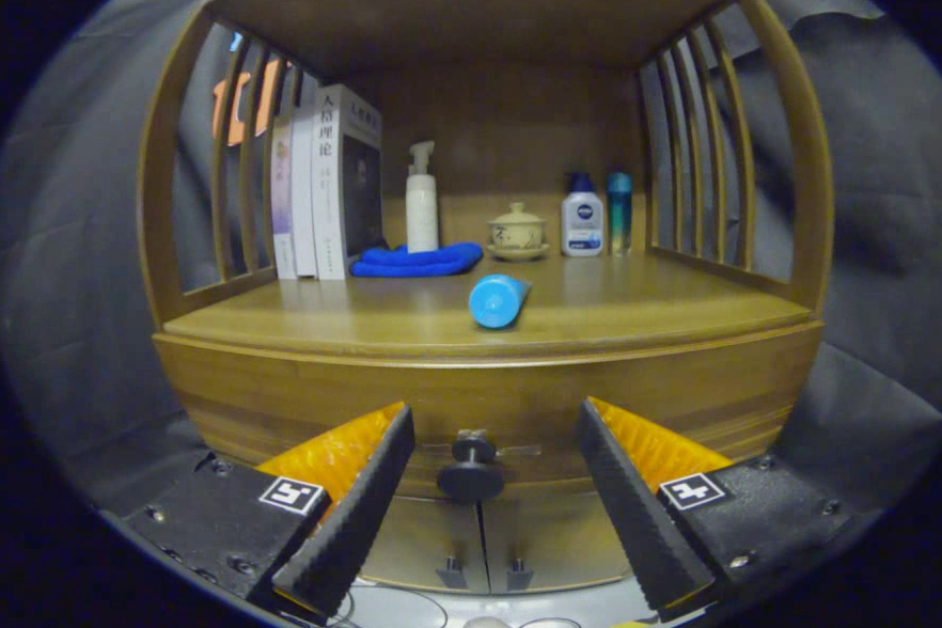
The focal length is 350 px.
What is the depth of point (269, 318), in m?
0.221
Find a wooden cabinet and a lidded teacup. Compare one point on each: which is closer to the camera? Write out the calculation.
Wooden cabinet: at (486, 395), depth ≈ 17.6 cm
Lidded teacup: at (517, 230), depth ≈ 44.3 cm
Depths: 17.6 < 44.3
Closer to the camera: wooden cabinet
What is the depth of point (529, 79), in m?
0.465
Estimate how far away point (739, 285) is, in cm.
27.7
